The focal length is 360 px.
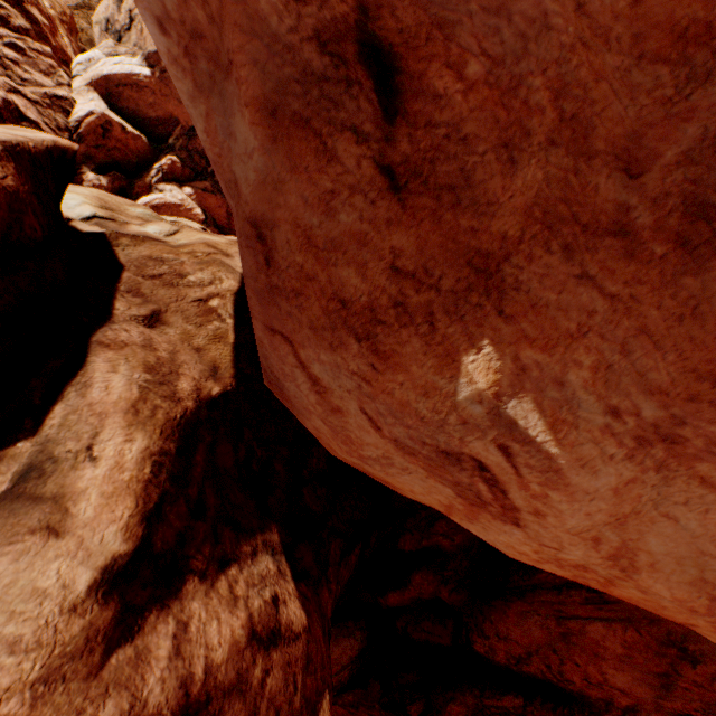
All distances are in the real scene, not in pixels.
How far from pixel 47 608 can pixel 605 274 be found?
5.97m

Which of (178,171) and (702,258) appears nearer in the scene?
(702,258)

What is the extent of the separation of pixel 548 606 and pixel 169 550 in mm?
7561

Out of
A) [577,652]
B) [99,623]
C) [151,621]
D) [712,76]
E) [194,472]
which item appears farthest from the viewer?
[577,652]

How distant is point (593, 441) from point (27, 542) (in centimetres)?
557

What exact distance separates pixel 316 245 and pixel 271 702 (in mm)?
6470

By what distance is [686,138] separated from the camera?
2559 millimetres

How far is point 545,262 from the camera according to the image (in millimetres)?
2799

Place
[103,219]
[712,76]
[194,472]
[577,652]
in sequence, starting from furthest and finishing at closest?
[103,219] → [577,652] → [194,472] → [712,76]

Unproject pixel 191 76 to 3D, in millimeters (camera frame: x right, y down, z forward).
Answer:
(-1914, -3242, 4125)

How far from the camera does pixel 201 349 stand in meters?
6.42

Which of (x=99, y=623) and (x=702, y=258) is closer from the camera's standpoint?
(x=702, y=258)

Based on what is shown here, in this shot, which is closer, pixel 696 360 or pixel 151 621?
pixel 696 360

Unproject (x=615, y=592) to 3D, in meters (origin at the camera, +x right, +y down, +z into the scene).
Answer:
(2.82, 2.56, 3.92)

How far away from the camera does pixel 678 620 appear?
155 inches

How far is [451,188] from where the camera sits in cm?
290

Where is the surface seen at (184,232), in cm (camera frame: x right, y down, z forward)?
(-420, -303, 863)

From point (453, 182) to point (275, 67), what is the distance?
1.96 meters

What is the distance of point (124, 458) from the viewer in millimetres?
4598

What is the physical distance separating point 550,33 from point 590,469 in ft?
10.8

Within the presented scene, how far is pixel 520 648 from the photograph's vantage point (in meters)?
7.41

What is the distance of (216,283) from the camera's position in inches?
288

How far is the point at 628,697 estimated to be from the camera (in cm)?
661
